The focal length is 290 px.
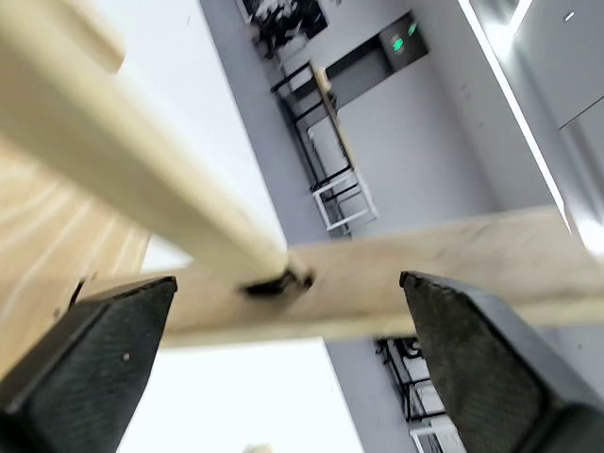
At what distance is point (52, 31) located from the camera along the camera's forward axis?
63mm

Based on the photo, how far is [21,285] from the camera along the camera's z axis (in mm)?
140

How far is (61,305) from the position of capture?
0.153m

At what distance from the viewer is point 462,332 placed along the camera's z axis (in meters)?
0.068

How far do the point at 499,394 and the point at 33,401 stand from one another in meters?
0.088

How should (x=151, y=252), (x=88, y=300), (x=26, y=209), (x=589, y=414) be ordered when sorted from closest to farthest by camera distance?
(x=589, y=414), (x=88, y=300), (x=26, y=209), (x=151, y=252)

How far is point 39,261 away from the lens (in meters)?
0.152

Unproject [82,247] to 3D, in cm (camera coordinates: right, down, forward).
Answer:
(-13.1, -0.3, 17.6)

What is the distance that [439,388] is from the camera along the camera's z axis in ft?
0.265

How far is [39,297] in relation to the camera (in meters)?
0.146

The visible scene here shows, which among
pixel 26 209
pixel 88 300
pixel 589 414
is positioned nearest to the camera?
pixel 589 414

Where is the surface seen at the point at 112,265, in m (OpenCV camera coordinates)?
(-0.121, 0.009, 0.189)

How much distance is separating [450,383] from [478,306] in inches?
0.95

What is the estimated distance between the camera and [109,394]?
0.218 feet

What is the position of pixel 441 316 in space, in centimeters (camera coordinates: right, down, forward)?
(3.9, 1.7, 7.7)

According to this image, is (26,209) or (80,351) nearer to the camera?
(80,351)

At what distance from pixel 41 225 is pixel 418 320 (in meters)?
0.197

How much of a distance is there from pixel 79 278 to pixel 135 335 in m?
0.125

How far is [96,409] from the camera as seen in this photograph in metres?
0.063

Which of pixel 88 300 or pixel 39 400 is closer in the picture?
pixel 39 400

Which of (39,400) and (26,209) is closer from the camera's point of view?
(39,400)

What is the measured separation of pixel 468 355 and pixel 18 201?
215mm

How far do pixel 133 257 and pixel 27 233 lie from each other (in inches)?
2.42
